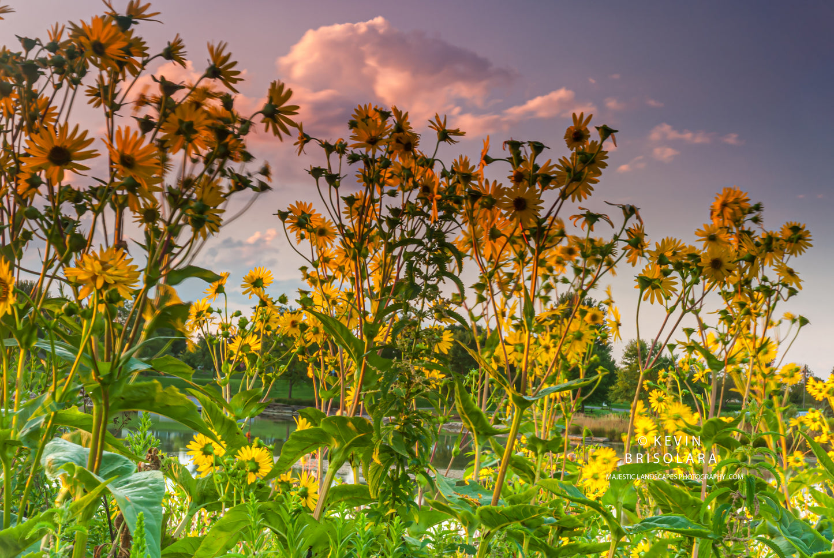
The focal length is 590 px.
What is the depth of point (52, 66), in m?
0.84
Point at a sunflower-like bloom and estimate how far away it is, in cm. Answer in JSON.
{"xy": [104, 272], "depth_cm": 65.1}
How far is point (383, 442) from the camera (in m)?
0.85
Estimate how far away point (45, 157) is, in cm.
73.3
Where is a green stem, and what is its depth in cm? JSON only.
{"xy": [507, 455], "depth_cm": 87.9}
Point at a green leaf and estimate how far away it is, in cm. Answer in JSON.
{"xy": [159, 404], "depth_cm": 70.0}
